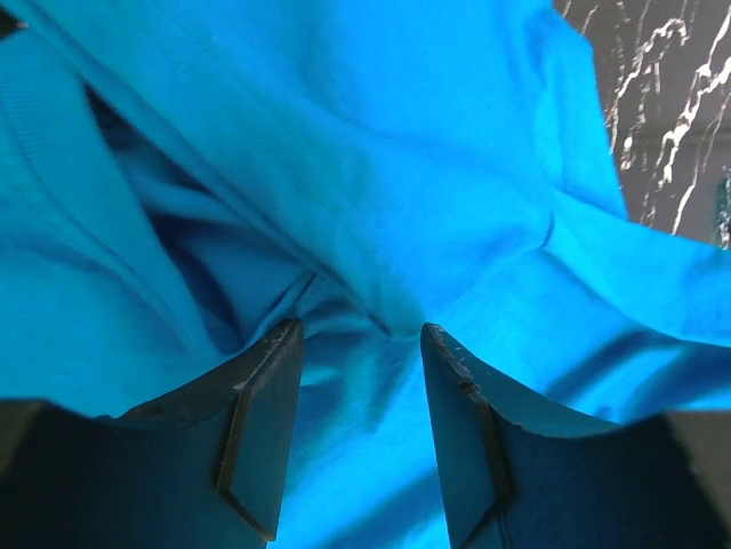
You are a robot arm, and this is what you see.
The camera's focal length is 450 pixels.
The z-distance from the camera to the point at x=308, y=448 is 0.156 m.
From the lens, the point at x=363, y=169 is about 0.130 m away.
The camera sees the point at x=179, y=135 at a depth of 0.106 m.
